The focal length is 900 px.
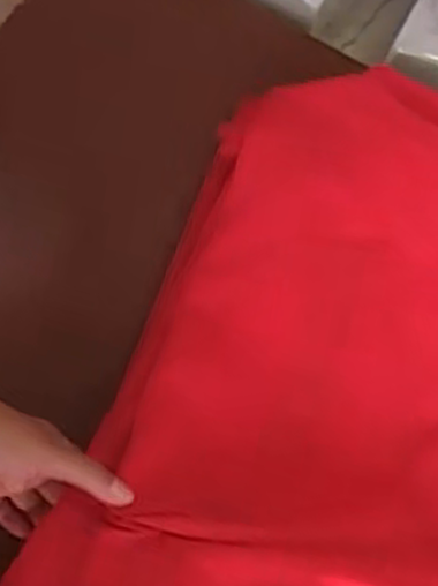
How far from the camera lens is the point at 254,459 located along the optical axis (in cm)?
54.0

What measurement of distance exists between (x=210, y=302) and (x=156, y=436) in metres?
0.107

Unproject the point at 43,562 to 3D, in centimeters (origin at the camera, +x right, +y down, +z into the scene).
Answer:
(-9.9, 15.2, 49.8)

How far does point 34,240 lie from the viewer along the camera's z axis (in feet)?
2.322

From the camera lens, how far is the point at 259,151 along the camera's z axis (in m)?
0.638

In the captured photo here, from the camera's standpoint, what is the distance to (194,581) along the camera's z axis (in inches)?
18.99

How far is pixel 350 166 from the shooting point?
0.621m

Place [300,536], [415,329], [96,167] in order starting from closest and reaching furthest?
[300,536] → [415,329] → [96,167]

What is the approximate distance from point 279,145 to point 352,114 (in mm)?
53

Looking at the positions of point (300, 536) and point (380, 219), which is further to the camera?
point (380, 219)

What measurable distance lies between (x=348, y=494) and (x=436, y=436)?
73 mm

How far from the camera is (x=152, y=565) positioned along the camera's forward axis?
0.491m

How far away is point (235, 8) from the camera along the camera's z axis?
808 millimetres

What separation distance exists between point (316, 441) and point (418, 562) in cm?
9.1

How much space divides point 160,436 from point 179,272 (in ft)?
0.421

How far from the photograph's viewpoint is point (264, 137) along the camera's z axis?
2.094 feet

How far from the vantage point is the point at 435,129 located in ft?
2.059

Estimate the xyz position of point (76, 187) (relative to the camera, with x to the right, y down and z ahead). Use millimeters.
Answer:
(-119, -88, 747)

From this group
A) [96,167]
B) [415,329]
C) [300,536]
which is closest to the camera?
[300,536]

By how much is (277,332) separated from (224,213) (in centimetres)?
9.3

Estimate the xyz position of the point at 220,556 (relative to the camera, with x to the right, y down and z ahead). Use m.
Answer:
(0.001, 0.144, 0.490)

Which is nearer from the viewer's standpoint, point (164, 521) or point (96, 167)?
point (164, 521)
